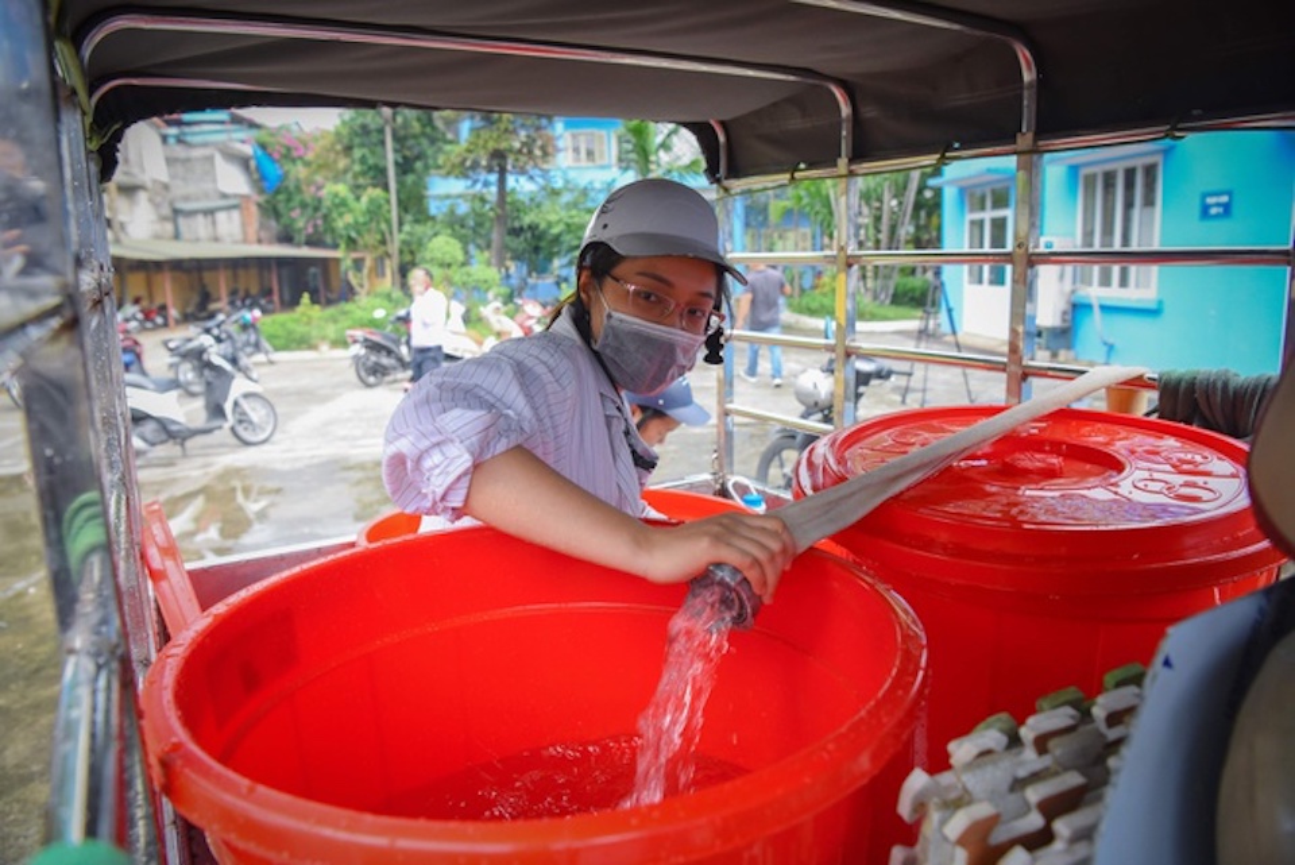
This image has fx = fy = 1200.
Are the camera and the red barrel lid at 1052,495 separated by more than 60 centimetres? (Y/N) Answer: Y
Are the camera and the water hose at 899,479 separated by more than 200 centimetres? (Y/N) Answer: N
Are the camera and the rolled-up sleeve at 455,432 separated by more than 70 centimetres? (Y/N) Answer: Y
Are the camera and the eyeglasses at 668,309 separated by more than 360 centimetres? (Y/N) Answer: N
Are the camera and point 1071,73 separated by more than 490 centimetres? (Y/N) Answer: N
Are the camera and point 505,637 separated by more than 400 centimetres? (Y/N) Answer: N
